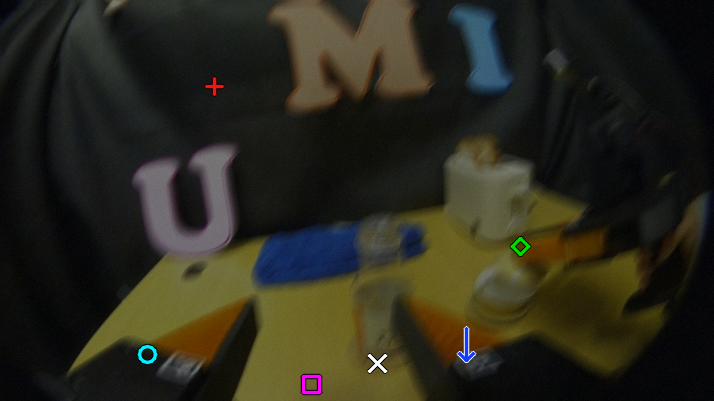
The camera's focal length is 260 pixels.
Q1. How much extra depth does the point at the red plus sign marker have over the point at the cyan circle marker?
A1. 40.0cm.

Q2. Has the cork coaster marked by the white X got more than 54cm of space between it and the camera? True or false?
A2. False.

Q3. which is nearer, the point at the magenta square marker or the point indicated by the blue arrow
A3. The point indicated by the blue arrow.

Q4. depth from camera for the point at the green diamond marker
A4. 26.5cm.

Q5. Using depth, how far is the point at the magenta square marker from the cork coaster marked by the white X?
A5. 7.3cm.

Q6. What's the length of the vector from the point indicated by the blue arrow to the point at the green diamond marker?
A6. 25.1cm.

